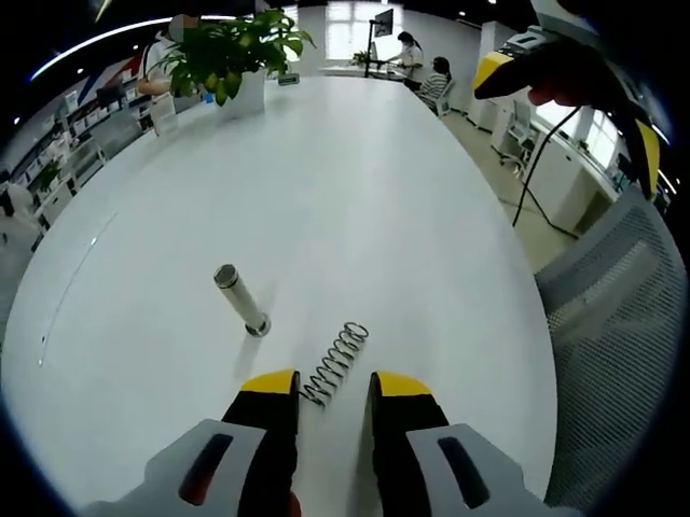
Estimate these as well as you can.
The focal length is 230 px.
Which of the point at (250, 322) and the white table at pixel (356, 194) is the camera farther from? The white table at pixel (356, 194) is further.
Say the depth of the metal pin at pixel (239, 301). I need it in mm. That's 105 millimeters.
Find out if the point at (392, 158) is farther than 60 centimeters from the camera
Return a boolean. false
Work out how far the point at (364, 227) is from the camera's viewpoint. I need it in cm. About 19.4 centimeters.
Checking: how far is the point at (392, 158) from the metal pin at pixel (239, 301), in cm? About 27.3 centimeters apart.
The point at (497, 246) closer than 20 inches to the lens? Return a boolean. true
